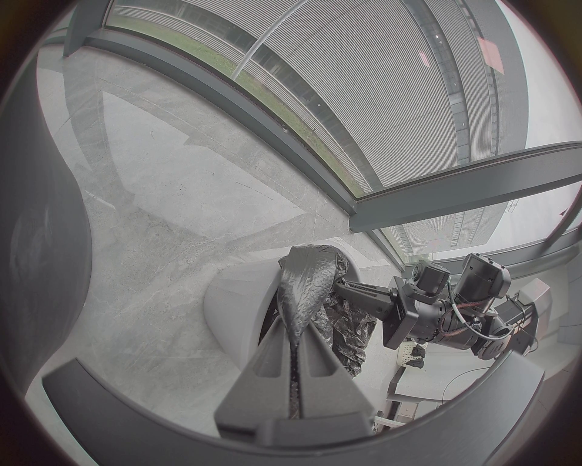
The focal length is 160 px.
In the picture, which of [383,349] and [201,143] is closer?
[201,143]

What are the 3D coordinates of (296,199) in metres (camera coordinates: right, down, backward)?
(0.020, -0.116, -0.525)

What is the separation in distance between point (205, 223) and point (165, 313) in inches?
7.65

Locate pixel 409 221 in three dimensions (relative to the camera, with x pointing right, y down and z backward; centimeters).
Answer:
(52.0, -5.4, -59.2)

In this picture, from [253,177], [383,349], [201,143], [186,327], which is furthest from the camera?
[383,349]

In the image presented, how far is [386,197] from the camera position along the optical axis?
66.4 centimetres

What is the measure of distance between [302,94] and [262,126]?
6.33 inches

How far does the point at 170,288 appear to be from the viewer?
0.239m

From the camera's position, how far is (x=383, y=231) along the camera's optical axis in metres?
1.050

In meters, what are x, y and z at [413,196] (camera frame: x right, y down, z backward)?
(0.531, -0.163, -0.564)

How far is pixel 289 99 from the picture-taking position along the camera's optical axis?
401mm

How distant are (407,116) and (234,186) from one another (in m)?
0.575

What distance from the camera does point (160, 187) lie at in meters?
0.249

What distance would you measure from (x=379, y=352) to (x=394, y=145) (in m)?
1.424

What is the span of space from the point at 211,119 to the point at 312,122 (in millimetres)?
320

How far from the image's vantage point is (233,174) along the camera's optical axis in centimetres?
37.3

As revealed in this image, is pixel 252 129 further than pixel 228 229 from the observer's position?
Yes

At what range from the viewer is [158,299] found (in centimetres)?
22.0

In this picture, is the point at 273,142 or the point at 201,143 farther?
the point at 273,142

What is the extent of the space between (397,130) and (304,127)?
0.327 metres

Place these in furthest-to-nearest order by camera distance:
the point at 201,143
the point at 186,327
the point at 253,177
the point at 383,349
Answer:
the point at 383,349 > the point at 253,177 > the point at 201,143 > the point at 186,327

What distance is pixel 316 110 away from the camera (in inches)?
16.60

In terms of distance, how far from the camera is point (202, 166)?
0.318 meters
